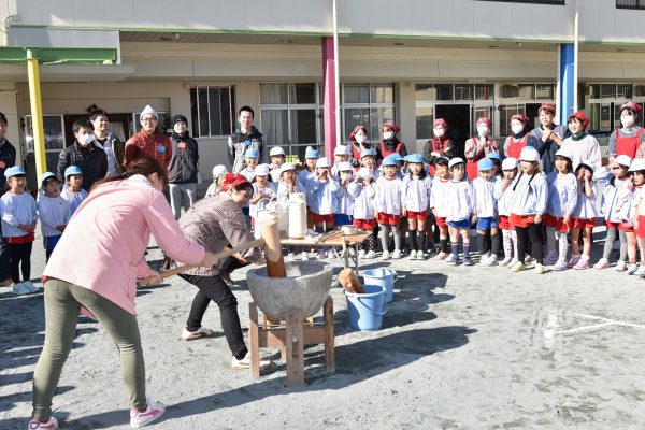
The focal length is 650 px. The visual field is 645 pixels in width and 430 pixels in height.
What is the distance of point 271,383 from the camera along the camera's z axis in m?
4.30

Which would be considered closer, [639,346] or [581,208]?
[639,346]

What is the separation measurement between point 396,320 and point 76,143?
14.3 ft

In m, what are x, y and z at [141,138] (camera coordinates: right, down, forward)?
(-2.10, -0.89, 7.48)

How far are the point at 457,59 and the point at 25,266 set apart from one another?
46.2ft

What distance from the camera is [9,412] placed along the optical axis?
392cm

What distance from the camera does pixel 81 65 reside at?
12836 millimetres

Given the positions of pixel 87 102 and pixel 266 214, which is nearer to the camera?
pixel 266 214

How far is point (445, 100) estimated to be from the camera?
1989 cm

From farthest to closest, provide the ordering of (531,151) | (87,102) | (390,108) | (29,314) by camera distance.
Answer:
(390,108), (87,102), (531,151), (29,314)

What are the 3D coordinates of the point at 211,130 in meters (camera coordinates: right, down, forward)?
(-2.95, -2.23, 17.09)

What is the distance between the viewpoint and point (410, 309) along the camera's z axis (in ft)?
19.4

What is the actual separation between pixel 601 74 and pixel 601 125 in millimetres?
2681

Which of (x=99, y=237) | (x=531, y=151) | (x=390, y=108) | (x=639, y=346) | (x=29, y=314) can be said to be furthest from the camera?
(x=390, y=108)

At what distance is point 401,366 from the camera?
14.8ft

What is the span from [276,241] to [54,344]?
5.07 ft

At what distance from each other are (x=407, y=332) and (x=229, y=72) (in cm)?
1177

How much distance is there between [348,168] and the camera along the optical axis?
8.34m

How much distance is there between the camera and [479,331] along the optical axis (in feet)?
17.1

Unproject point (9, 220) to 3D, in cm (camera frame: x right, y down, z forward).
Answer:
(-330, 6, 680)

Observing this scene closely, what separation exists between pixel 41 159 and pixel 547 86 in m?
15.9

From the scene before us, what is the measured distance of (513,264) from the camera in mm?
7359

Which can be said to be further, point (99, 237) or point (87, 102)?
point (87, 102)
